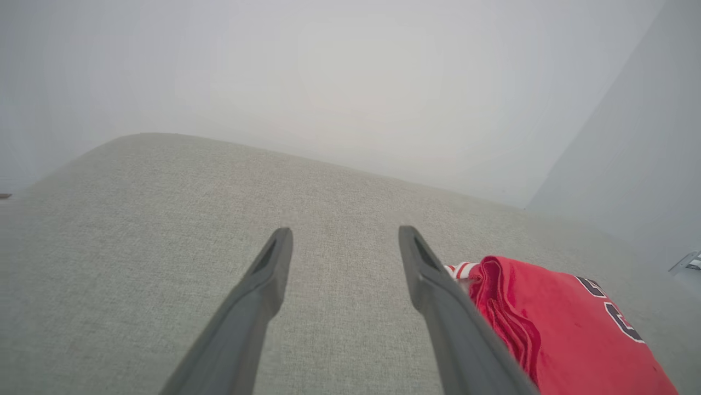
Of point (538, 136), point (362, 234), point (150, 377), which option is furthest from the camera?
point (538, 136)

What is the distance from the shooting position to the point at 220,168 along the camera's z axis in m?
0.377

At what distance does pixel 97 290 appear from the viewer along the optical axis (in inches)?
7.94

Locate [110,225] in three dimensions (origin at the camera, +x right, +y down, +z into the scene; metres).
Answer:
(-0.235, 0.016, 0.255)

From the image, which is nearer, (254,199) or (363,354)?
(363,354)

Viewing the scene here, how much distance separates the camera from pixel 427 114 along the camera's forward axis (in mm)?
649

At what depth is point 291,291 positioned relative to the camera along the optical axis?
24.0cm

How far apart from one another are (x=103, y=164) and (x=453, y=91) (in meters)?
0.668

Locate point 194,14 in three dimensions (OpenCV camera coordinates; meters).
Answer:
(-0.310, -0.387, 0.516)

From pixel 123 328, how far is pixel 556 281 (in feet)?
1.223

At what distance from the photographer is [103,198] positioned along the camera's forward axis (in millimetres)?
284

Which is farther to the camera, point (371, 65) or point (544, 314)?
point (371, 65)

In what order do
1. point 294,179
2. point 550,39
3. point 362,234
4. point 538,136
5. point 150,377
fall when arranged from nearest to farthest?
point 150,377, point 362,234, point 294,179, point 550,39, point 538,136

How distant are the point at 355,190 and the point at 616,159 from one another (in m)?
0.832

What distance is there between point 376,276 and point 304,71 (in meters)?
0.499

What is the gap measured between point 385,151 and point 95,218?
58.2cm

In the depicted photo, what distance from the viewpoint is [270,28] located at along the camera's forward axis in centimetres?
53.8

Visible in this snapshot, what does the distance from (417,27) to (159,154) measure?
53.6 centimetres

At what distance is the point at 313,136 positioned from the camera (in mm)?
667

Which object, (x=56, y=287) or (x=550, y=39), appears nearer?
(x=56, y=287)

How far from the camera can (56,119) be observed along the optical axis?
0.612 metres

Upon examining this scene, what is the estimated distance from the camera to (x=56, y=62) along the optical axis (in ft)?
1.789

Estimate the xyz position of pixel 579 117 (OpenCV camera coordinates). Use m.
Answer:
(0.589, -0.235, 0.668)
